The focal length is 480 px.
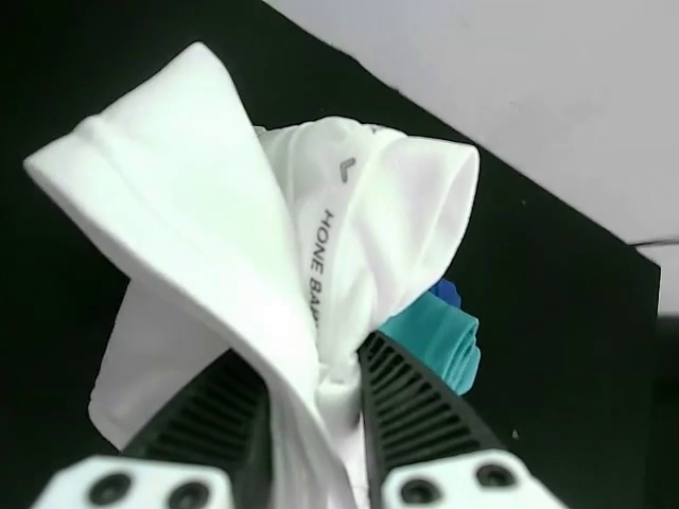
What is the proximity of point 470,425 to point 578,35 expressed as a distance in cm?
33.0

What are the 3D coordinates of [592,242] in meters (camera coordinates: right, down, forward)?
(0.270, -0.005, 0.505)

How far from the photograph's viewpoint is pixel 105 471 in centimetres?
7.5

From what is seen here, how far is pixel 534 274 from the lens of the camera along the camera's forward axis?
45.4 cm

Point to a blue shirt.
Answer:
(448, 292)

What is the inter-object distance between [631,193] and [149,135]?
1.562ft

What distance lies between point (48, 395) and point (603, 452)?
0.46 metres

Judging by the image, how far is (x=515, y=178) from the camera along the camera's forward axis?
0.47 meters

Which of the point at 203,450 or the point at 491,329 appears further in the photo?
the point at 491,329

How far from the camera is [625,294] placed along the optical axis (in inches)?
20.19

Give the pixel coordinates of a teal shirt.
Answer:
(441, 338)

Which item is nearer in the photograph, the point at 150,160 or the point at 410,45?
the point at 150,160

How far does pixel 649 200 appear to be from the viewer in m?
0.46

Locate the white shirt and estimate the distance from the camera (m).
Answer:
(212,212), 0.109 m

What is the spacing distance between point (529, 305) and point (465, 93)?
198 mm

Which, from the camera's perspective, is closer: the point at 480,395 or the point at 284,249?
the point at 284,249

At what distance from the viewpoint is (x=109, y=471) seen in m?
0.07

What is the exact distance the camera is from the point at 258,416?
0.10 metres

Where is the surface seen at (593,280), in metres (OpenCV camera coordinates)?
(0.264, 0.034, 0.492)

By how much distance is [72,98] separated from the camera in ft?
0.97
